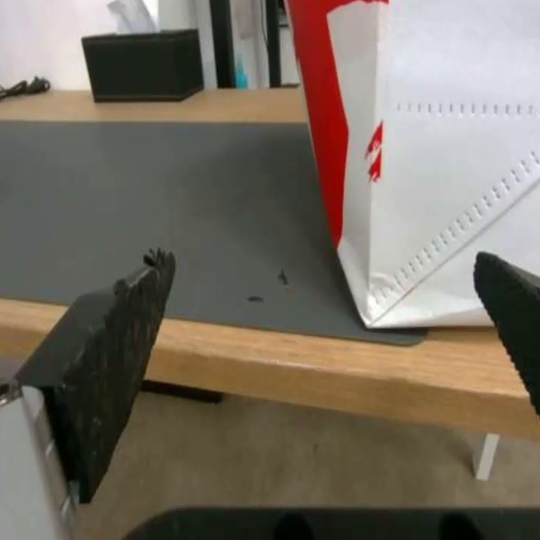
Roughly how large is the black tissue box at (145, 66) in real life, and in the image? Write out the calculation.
Real span ≈ 22.9 cm
Edge pixels: (88, 70), (201, 64)
Span in pixels = √((201 − 88)² + (70 − 64)²) = 113 px
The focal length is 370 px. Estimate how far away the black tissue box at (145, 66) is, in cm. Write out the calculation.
Depth = focal length × real span / span in pixels = 370 × 22.9 / 113 = 75.0 cm
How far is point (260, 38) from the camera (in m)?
1.426
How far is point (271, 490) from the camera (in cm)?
105.9
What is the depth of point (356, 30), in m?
0.191
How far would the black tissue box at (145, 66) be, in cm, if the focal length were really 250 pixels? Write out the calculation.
Depth = focal length × real span / span in pixels = 250 × 22.9 / 113 = 50.7 cm
